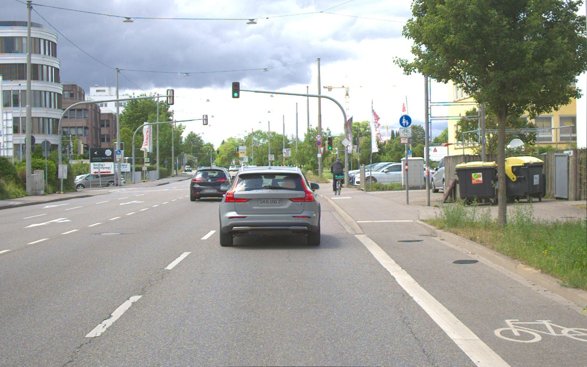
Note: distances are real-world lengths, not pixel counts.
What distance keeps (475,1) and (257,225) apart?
624 centimetres

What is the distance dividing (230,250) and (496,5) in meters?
7.15

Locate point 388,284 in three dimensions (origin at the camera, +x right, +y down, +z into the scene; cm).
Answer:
(122, 131, 1312)

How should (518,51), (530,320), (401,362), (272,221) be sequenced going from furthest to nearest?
(518,51) → (272,221) → (530,320) → (401,362)

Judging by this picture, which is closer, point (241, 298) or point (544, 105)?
point (241, 298)

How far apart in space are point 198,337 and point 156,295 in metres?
3.01

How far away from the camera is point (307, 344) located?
870cm

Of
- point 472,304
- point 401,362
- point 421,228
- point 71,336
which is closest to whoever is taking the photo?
point 401,362

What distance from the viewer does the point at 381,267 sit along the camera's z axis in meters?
15.2

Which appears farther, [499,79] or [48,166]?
[48,166]

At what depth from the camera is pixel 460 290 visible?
41.3 feet

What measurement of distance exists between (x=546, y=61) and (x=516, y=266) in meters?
7.21

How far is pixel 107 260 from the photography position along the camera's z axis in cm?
1632

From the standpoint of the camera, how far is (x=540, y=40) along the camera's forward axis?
20.6m

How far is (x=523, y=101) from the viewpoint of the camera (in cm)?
2129

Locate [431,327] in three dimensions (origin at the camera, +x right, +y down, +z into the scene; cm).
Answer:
(130, 136, 971)

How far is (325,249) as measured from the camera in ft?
61.0

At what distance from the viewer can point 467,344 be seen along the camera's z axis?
8761mm

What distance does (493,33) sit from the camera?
20.2 meters

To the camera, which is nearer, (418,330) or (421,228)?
(418,330)

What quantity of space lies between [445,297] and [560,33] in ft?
34.9

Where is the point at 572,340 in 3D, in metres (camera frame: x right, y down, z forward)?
(2.44, 1.39, 9.11)

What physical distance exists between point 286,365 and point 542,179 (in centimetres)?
2604
